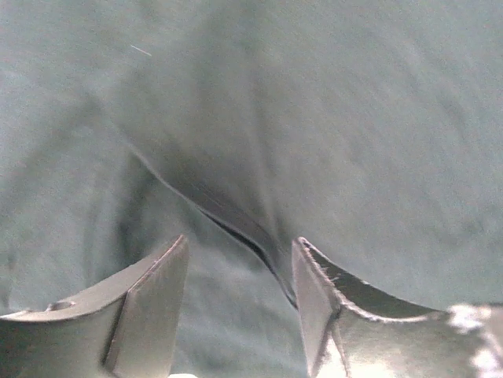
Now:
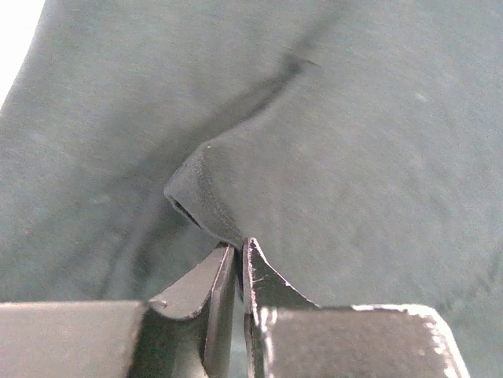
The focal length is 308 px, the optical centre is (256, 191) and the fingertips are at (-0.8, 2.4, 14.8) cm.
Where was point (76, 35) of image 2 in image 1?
out of view
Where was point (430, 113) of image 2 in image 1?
out of view
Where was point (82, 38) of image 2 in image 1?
out of view
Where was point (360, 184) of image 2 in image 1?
[346, 89]
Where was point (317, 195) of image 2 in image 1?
[299, 108]
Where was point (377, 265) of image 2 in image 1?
[381, 179]
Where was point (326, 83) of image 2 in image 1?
out of view
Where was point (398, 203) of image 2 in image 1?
[395, 106]
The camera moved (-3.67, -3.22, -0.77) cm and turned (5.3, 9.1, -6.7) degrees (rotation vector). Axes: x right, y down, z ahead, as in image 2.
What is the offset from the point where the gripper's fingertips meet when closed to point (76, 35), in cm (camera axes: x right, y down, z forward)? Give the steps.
Same point in image 1: out of view, so can't triangulate
Depth by eye ≈ 13.2 cm
Right of the camera = (x − centre x) × depth / focal length = (76 − 256) × 13.2 / 308 = -7.7 cm
Down from the camera = (y − centre y) × depth / focal length = (35 − 191) × 13.2 / 308 = -6.7 cm
Offset = (right, down, depth) − fingertips = (-7.7, -6.7, 13.2) − (-0.8, 2.4, 14.8) = (-6.9, -9.1, -1.6) cm
Would closing now pinch that exact spot? no
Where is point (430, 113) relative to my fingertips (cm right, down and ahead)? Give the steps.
Same point in image 1: out of view, so can't triangulate
Depth by eye ≈ 18.3 cm
Right of the camera ≈ 10.5 cm
Down from the camera ≈ -4.7 cm
Offset = (right, down, depth) − fingertips = (10.5, -4.7, 18.3) − (-0.8, 2.4, 14.8) = (11.3, -7.1, 3.5) cm
Would closing now pinch that exact spot? no
